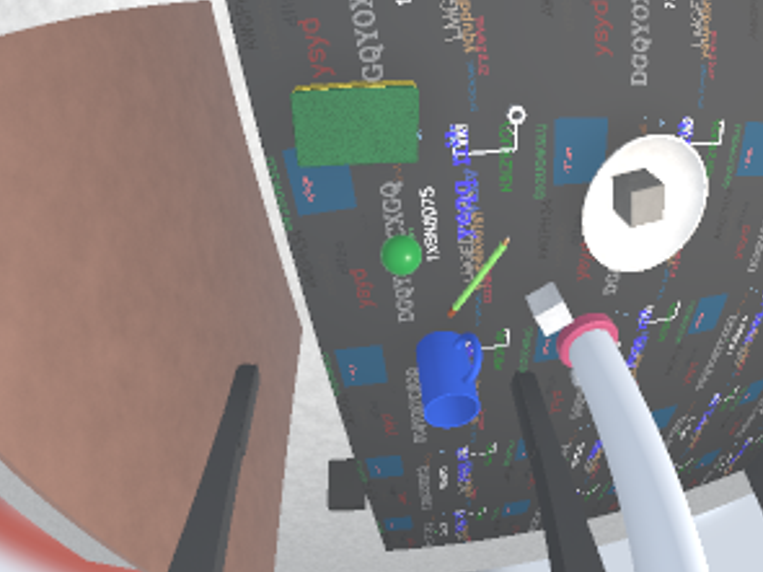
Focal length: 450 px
1. Along the approach vector, what's the offset from the TCP to the block at (637, 198), in cm?
27.6 cm
2. Right or left: which way to slide the gripper toward the cube at (549, 309)?
Right
3. Nearest to the fingers out of the mug at (448, 379) and the sponge at (355, 122)?
The sponge
